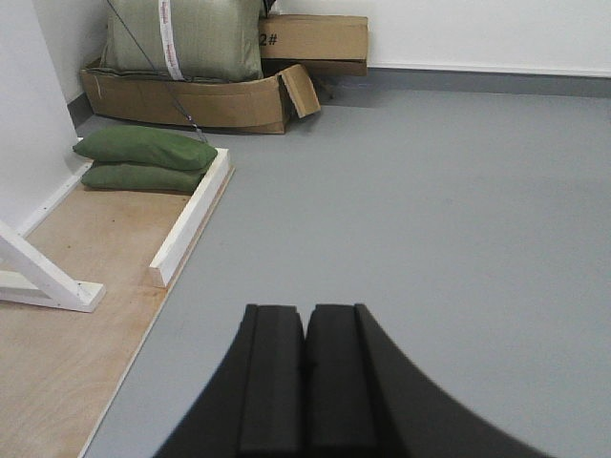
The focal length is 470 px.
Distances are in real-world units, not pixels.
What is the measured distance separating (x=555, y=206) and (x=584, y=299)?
0.427 metres

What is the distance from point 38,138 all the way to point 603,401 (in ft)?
5.777

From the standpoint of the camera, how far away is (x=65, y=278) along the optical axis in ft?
4.054

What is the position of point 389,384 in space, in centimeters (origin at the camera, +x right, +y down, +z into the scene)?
(1.7, 3.5, 9.8)

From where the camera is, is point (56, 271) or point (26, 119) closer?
point (56, 271)

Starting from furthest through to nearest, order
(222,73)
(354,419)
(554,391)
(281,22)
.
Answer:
(281,22)
(222,73)
(554,391)
(354,419)

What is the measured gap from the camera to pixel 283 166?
186.0cm

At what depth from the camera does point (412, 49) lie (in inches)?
90.07

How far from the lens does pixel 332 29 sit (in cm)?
205.0

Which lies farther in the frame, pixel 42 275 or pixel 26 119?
pixel 26 119

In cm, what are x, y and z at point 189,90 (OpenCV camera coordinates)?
(-47.6, -51.3, 195.3)

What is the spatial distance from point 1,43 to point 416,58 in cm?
172.7

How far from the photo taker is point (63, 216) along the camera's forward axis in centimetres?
160.5

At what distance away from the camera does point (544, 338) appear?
1183mm

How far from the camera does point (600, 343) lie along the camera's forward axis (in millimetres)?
1167

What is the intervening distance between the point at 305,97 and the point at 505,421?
1474 mm

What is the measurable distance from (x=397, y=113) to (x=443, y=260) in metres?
0.999

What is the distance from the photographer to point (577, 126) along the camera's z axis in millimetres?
2047

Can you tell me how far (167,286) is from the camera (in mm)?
1336

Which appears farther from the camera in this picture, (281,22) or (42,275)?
(281,22)

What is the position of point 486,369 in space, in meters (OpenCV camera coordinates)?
(0.426, 0.366, 1.116)

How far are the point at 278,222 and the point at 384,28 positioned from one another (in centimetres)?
122.8

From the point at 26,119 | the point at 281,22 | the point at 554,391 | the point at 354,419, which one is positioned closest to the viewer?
the point at 354,419
